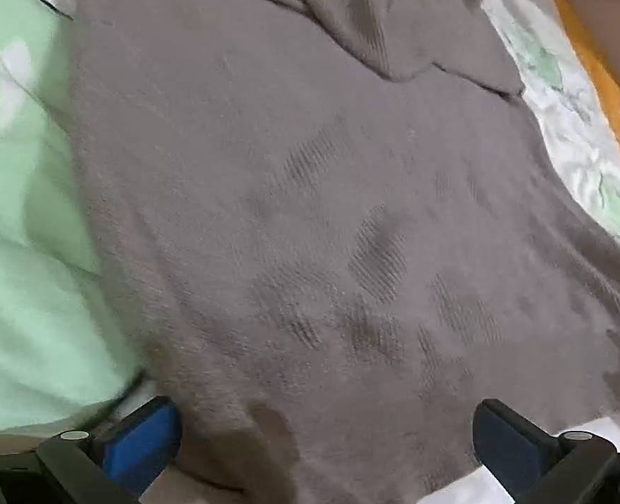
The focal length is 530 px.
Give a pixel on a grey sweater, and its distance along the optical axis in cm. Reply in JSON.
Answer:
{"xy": [333, 210], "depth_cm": 24.0}

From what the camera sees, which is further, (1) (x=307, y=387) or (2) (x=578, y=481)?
(1) (x=307, y=387)

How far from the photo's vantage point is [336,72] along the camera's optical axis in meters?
0.30

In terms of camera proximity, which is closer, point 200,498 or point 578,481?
point 578,481

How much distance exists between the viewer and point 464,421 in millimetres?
215

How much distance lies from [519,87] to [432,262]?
0.984ft

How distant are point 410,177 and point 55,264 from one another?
198 mm

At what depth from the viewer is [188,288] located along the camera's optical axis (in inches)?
6.81

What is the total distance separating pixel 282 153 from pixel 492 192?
170 mm

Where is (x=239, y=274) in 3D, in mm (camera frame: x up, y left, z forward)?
(-8, 26, 189)

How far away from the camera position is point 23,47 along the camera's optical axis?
0.19m

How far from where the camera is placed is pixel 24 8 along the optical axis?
194 mm

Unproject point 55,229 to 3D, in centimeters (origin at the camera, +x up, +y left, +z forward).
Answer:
(0.9, 8.8, 16.6)

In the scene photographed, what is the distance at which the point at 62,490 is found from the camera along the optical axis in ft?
0.24

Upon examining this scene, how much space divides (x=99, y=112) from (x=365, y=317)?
0.13 m

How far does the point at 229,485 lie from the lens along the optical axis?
16.1 centimetres

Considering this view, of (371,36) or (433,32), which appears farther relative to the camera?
(433,32)

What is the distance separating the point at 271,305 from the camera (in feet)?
0.63
